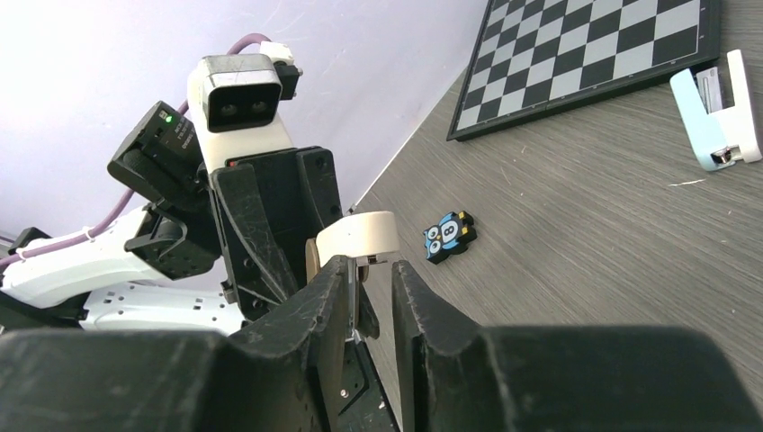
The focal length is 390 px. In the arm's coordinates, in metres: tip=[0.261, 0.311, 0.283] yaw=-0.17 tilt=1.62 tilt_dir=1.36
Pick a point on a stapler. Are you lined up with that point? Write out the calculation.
Stapler: pixel (722, 132)
Spot straight below the gripper: (624, 421)
Offset right in the image: about 0.160 m
Offset up in the image: about 0.166 m
Image right, in the arm's axes = (cos(yaw), sin(yaw)) = (cos(-0.17), sin(-0.17)) = (0.986, -0.169)
Image up, in the arm's axes = (-sin(yaw), cos(yaw)) = (0.169, 0.986)
Move = offset right * image right + offset up * image up = 0.160 * (0.986, -0.169) + 0.166 * (0.169, 0.986) = (0.186, 0.137) m
Target = tip + move = (0.261, 0.311) + (0.186, 0.137) = (0.447, 0.448) m
Length of the move = sqrt(0.186^2 + 0.137^2) = 0.231 m
Lined up (within 0.02 m)? 0.231 >= 0.02, so no
